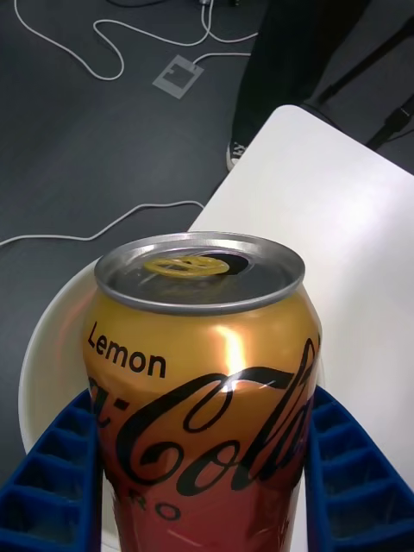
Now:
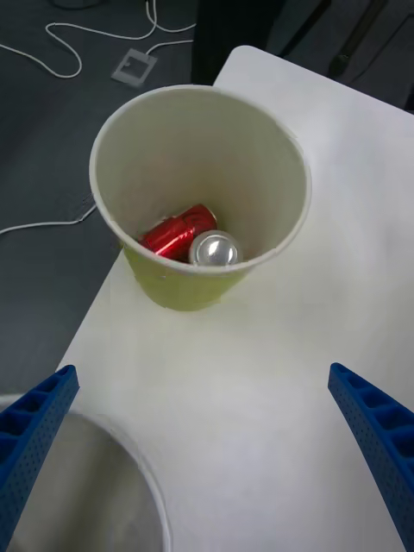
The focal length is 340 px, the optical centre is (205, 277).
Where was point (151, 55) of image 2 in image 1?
[198, 65]
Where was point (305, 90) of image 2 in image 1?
[353, 170]
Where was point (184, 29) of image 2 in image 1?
[240, 40]
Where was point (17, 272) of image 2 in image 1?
[22, 284]
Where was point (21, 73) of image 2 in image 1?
[61, 70]
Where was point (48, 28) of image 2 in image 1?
[96, 25]
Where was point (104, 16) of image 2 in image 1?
[156, 17]
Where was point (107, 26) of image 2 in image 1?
[157, 28]
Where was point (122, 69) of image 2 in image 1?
[165, 76]
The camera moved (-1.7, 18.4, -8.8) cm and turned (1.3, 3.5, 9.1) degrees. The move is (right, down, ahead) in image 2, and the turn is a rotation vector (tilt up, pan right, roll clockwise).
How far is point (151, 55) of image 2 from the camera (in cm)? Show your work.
Match in image 1: (198, 65)
Lens distortion: small
Corrected for the turn = (198, 65) rotated by (-1.3, -3.5, -9.1) degrees = (145, 80)
Disparity in y = 80 - 55 = 25 px
Pixels from centre = 80 - 277 = -197 px
Depth = (focal length * move down - pixels from centre * move ahead) / disparity = (340 * 18.4 - (-197) * (-8.8)) / 25 = (6256 - 1733.6) / 25 = 4522.4 / 25 = 180.9 cm
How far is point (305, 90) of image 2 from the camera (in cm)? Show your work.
Match in image 1: (353, 170)
Lens distortion: small
Corrected for the turn = (353, 170) rotated by (-1.3, -3.5, -9.1) degrees = (311, 161)
Disparity in y = 161 - 90 = 71 px
Pixels from centre = 161 - 277 = -116 px
Depth = (focal length * move down - pixels from centre * move ahead) / disparity = (340 * 18.4 - (-116) * (-8.8)) / 71 = (6256 - 1020.8) / 71 = 5235.2 / 71 = 73.7 cm
